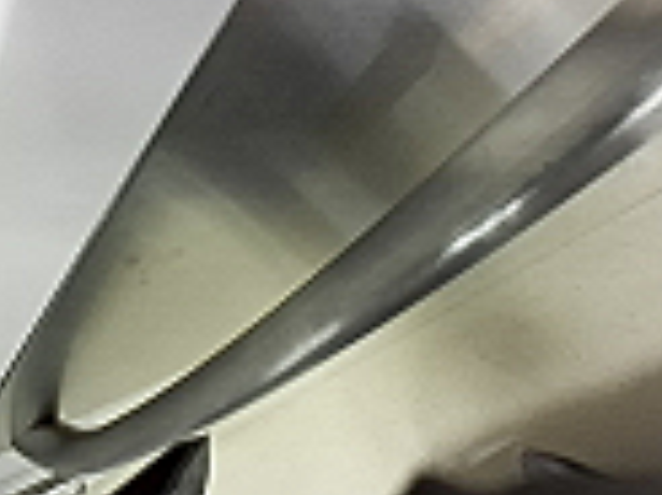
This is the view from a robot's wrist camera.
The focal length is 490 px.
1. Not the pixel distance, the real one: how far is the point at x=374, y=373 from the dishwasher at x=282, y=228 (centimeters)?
94.1 cm.
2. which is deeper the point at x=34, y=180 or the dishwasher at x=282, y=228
The dishwasher at x=282, y=228.
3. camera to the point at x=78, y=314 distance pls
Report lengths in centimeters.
18.0 cm.
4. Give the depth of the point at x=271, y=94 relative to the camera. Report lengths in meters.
0.122 m.
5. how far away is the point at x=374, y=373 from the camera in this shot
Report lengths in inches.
42.4 in.
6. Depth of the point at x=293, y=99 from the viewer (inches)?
5.1 in.
